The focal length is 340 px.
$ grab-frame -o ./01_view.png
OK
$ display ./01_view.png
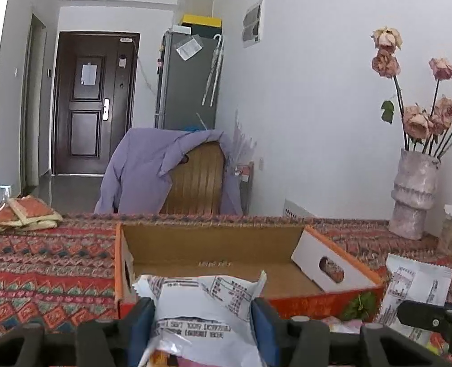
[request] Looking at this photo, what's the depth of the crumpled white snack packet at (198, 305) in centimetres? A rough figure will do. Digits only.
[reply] 13
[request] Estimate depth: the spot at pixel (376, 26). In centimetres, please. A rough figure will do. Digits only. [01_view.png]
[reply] 115
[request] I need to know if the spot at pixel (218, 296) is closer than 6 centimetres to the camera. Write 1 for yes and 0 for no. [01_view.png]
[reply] 0
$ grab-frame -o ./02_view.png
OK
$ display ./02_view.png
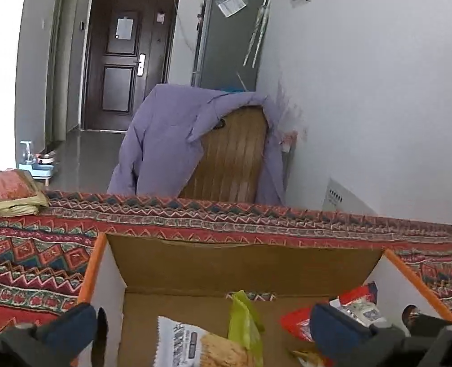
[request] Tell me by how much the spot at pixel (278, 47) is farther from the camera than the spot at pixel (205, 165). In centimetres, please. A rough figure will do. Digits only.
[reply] 132
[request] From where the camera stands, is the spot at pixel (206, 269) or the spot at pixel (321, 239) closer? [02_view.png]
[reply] spot at pixel (206, 269)
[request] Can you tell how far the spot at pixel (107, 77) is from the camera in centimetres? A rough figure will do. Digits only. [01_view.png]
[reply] 447
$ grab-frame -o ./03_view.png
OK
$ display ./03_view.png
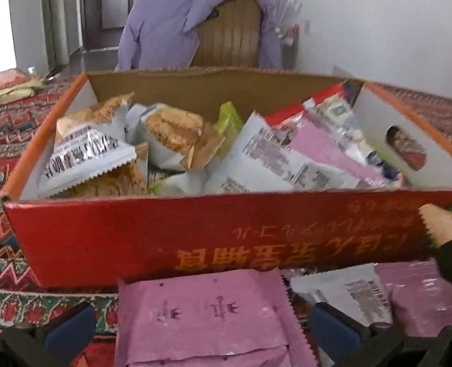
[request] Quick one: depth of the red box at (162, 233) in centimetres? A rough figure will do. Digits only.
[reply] 17
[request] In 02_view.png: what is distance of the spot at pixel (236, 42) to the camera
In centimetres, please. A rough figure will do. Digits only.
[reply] 284
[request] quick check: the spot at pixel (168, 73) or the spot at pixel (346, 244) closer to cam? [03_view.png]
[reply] spot at pixel (346, 244)
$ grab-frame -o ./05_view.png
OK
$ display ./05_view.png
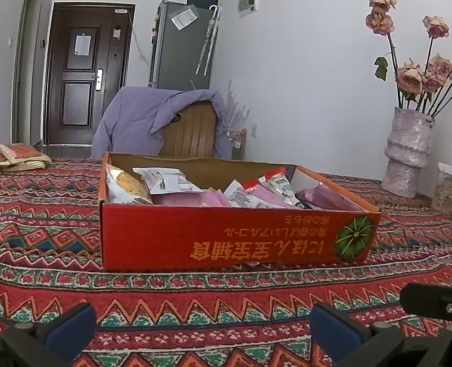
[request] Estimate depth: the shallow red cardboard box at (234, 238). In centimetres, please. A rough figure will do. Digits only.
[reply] 33
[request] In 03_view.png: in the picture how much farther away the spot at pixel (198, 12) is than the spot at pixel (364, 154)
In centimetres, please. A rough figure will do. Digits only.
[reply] 80
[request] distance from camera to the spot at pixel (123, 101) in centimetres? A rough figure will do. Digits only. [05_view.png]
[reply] 128
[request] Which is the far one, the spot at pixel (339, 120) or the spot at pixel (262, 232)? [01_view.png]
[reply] spot at pixel (339, 120)
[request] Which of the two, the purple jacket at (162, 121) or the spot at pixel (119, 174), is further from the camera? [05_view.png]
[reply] purple jacket at (162, 121)
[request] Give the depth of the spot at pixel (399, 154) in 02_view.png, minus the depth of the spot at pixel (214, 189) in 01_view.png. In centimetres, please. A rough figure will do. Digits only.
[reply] -26
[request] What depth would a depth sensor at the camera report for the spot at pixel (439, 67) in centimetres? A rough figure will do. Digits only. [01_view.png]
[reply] 61
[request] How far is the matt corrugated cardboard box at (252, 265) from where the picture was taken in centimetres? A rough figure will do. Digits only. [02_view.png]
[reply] 35
